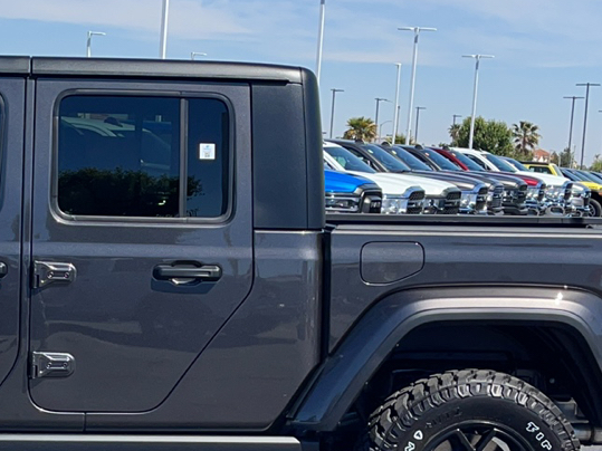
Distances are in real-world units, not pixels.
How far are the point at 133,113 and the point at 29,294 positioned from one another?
751mm

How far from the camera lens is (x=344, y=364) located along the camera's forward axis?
5152mm

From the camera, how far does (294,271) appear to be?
5153mm

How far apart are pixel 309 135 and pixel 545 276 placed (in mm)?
967

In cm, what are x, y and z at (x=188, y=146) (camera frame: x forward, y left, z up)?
(519, 40, 28)

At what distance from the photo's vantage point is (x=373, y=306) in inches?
205

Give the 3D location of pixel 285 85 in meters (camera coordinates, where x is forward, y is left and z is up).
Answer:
(5.30, 0.06, 0.50)

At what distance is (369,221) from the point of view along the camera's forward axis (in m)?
5.78

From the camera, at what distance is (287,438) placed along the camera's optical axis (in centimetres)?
522

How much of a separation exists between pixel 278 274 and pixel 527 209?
22.4m

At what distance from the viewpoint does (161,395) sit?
5.11 meters

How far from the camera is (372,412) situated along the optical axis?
5438mm

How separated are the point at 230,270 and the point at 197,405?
50cm

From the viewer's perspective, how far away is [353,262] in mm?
5191

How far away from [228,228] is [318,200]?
0.35m

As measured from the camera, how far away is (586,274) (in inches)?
211

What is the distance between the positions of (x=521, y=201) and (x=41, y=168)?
928 inches

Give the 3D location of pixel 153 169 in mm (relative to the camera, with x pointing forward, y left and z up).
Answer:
(5169, 521, 202)
